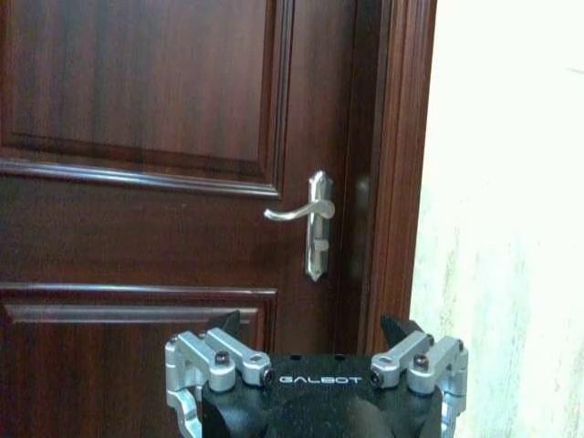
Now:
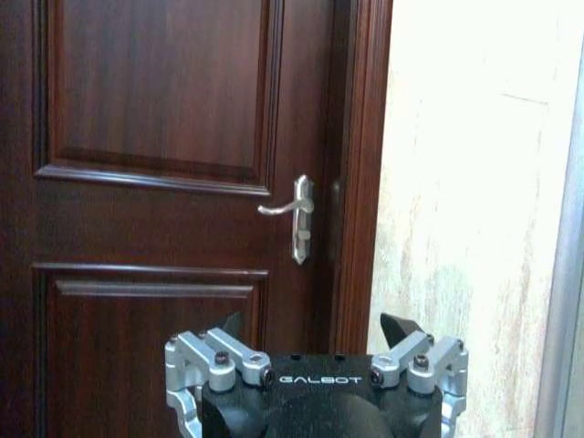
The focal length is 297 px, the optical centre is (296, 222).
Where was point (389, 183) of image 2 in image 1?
[430, 182]
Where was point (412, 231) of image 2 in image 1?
[458, 241]
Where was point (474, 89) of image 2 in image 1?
[537, 63]
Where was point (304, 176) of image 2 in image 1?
[321, 173]
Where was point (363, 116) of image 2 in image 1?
[401, 94]
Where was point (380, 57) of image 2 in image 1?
[422, 17]
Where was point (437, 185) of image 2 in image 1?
[489, 184]
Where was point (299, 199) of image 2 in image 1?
[315, 201]
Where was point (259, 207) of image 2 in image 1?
[266, 211]
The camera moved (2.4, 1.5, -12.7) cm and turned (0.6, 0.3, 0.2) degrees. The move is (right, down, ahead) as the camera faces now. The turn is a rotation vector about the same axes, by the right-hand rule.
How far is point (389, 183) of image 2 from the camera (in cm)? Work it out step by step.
Match in image 1: (430, 182)
Lens distortion: small, but non-square pixels can throw off triangulation
Depth by eye ≈ 60.5 cm
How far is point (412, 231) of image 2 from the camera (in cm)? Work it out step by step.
Match in image 1: (458, 241)
Lens distortion: small
With the camera's turn undone = (458, 241) rotated by (-0.6, -0.3, -0.2) degrees = (456, 244)
Shift in x = 456 - 412 = 44 px
Pixels from centre = 456 - 296 = 160 px
Depth = (focal length * move right - pixels from centre * move ahead) / shift = (297 * 2.4 - 160 * (-12.7)) / 44 = (712.8 - (-2032)) / 44 = 2744.8 / 44 = 62.4 cm
